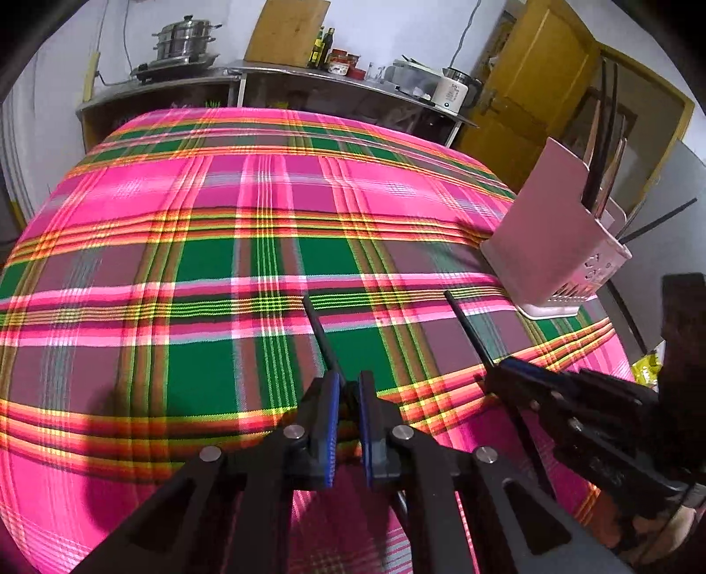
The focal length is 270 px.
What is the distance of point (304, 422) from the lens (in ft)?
0.28

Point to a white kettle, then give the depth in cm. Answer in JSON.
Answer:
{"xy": [449, 90], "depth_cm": 87.5}

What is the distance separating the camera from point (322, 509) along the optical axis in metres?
0.09

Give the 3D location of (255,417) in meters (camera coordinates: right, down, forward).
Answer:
(-0.042, 0.048, 0.108)

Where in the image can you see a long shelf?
(294, 70)

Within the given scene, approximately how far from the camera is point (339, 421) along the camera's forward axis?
118mm

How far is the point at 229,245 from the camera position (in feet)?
0.52

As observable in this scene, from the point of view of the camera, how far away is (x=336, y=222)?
0.20m

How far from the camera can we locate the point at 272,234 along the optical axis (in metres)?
0.18

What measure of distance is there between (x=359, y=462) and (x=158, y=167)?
29.6cm

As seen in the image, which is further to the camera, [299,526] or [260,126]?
[260,126]

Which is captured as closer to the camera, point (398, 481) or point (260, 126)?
point (398, 481)

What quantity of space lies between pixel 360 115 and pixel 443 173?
3.966 ft

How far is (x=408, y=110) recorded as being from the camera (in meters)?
1.20

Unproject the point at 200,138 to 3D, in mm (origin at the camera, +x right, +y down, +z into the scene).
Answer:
(-180, -204, 241)

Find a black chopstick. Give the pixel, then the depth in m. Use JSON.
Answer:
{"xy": [319, 334], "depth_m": 0.142}

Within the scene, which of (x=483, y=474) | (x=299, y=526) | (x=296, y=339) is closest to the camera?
(x=483, y=474)

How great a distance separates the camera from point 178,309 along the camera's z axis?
12.4 cm

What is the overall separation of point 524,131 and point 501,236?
1.68 meters

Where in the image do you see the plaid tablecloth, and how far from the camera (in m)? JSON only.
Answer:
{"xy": [199, 266], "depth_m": 0.144}

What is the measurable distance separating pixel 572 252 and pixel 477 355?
11.7 cm

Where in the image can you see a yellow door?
(538,87)

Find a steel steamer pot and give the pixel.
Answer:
(185, 40)
